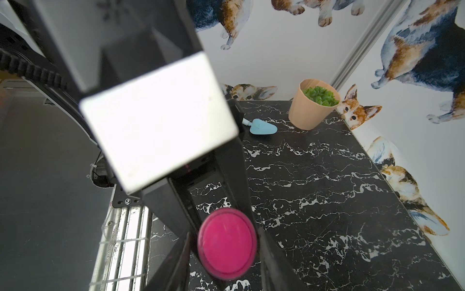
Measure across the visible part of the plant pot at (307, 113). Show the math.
Physical size ≈ 11.4 cm
Edges: (296, 93), (326, 116)
Size in the image = sqrt((326 - 296)^2 + (116 - 93)^2) = 38 px
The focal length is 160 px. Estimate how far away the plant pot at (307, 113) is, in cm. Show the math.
Depth = focal length * physical size / size in the image = 160 * 11.4 / 38 = 48.0 cm
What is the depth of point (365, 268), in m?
0.374
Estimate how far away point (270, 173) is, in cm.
47.7
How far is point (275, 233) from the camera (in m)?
0.389
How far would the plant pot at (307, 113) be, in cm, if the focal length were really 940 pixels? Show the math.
Depth = focal length * physical size / size in the image = 940 * 11.4 / 38 = 282.0 cm
